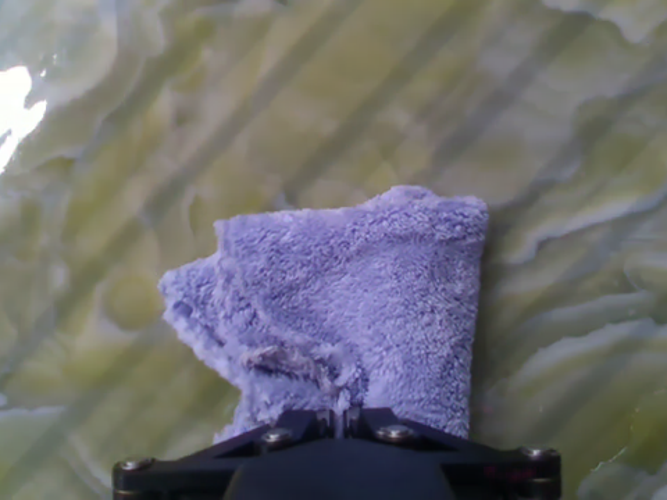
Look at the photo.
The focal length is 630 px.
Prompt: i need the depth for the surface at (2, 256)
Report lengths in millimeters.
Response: 300

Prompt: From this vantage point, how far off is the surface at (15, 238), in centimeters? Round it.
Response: 30

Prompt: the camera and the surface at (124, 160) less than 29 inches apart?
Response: yes

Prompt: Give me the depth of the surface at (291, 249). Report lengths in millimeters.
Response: 236

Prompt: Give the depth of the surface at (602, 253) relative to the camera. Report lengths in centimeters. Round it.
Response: 28

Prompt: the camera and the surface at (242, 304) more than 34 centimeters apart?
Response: no

